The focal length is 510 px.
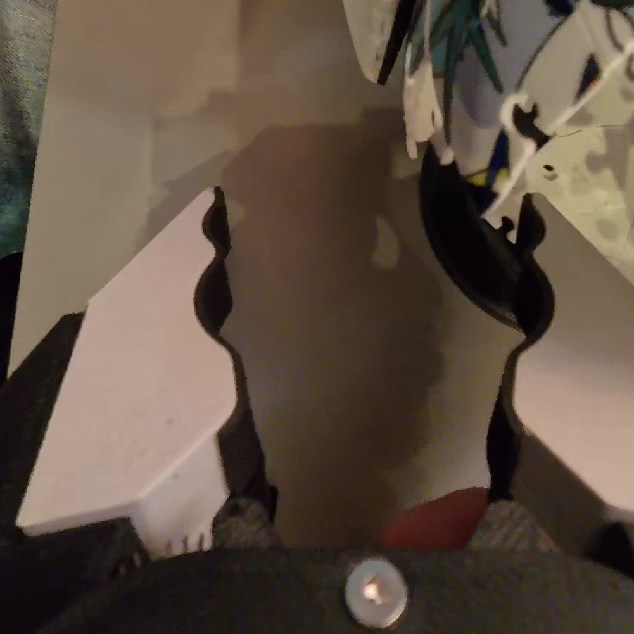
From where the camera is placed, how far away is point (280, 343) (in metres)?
0.152

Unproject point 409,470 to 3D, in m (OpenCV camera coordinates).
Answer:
(0.028, 0.041, 0.149)

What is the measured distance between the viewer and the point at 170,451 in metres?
0.072

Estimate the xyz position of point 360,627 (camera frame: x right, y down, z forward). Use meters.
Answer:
(0.005, 0.028, 0.052)

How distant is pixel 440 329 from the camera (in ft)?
0.503

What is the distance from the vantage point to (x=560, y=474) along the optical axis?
0.066 metres

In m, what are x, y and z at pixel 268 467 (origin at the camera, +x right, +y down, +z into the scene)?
(-0.011, 0.038, 0.148)

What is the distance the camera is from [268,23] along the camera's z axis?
0.162 m

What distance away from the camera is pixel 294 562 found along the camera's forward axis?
57 mm

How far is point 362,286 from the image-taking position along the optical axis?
0.154 m

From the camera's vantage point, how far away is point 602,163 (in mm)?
56

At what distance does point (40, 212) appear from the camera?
6.06 inches
